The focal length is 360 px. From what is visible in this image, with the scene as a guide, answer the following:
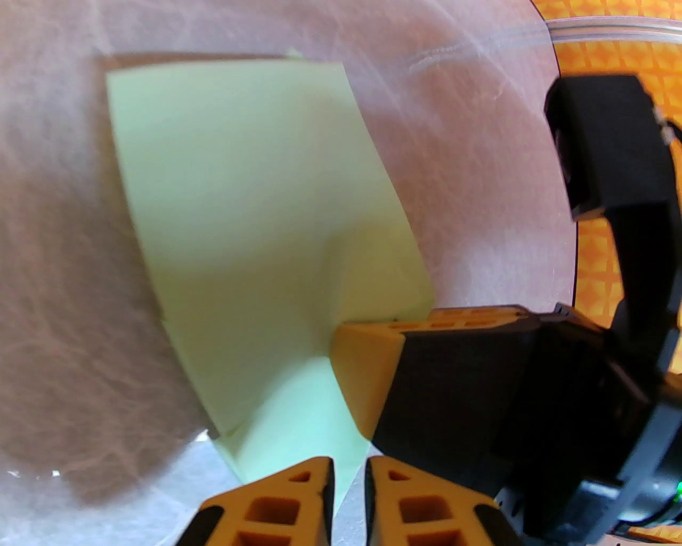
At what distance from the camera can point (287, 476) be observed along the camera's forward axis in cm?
7.5

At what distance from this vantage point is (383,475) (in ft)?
0.25

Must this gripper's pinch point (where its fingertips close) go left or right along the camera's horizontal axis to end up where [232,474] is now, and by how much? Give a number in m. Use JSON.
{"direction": "left", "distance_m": 0.032}

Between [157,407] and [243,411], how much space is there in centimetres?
3.0

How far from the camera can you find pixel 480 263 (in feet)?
0.68

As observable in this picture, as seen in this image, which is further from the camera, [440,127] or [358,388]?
[440,127]

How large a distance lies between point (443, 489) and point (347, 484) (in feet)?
0.31

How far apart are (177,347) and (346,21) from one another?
140 mm

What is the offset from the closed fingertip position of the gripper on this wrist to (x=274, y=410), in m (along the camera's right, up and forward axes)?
(-0.017, 0.003, 0.025)

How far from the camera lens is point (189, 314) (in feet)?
0.31

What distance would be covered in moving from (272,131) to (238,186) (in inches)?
0.88

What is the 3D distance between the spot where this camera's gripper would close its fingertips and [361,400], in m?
0.03

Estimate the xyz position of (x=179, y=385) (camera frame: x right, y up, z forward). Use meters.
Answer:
(-0.046, -0.029, 0.093)

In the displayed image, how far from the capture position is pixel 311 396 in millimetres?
128

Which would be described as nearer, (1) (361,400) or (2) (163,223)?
(2) (163,223)

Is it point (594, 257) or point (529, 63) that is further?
point (594, 257)

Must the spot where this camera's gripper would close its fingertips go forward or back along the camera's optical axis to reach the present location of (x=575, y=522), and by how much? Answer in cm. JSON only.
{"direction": "back", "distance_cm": 4.0}

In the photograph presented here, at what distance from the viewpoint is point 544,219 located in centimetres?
30.6

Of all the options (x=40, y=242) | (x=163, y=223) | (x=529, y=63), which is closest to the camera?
(x=40, y=242)

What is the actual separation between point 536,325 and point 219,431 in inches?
4.13

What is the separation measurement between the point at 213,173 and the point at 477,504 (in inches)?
4.21

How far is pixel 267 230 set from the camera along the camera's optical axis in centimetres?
10.9

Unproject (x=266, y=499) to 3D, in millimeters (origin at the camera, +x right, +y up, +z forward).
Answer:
(-16, -47, 67)

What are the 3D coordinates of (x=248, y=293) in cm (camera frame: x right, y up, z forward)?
(-2.7, -0.2, 10.6)

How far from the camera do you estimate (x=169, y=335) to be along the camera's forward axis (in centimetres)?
9.0

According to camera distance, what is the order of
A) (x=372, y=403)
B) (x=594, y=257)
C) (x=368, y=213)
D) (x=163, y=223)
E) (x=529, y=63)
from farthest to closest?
(x=594, y=257) → (x=529, y=63) → (x=368, y=213) → (x=372, y=403) → (x=163, y=223)

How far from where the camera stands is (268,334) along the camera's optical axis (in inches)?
4.45
